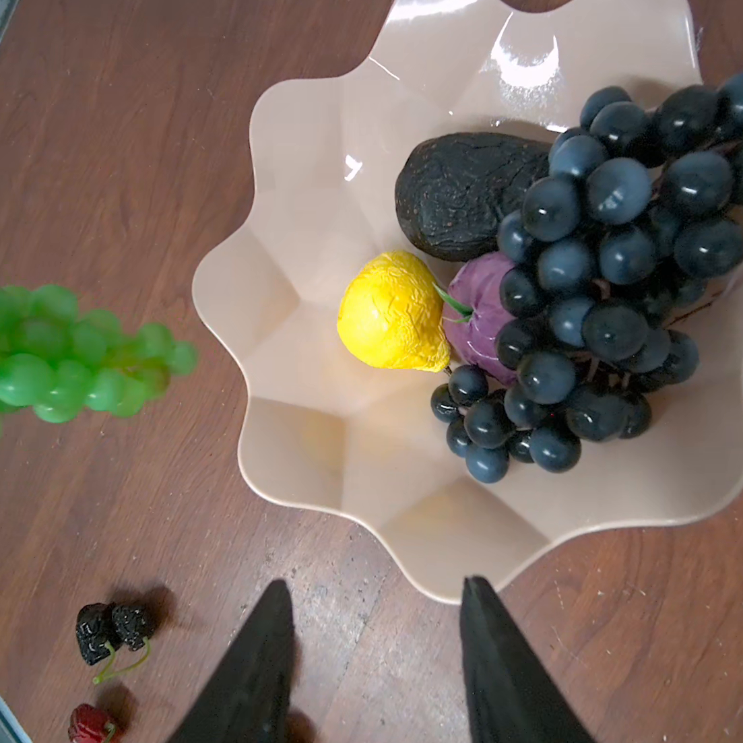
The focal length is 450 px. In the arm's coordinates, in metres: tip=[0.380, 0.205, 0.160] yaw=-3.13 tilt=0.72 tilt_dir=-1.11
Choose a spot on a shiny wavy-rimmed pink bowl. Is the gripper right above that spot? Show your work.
Shiny wavy-rimmed pink bowl: at (316, 161)
Where the gripper would land: (462, 515)
Offset right in the picture ≈ -0.077 m
Offset up in the picture ≈ 0.174 m
Picture right, in the arm's axes = (cos(yaw), sin(yaw)) = (cos(-3.13), sin(-3.13)) = (-1.000, -0.012)
Picture up, in the arm's axes = (-sin(yaw), cos(yaw)) = (0.012, -1.000)
Move = offset right × picture right + offset up × picture up = -0.077 × (-1.000, -0.012) + 0.174 × (0.012, -1.000) = (0.079, -0.173) m
Goal = tip + move = (0.380, 0.205) + (0.079, -0.173) = (0.459, 0.032) m
Length of the move = √(0.079² + (-0.173)²) = 0.190 m
Lined up (within 0.02 m)? 0.190 ≥ 0.02, so no
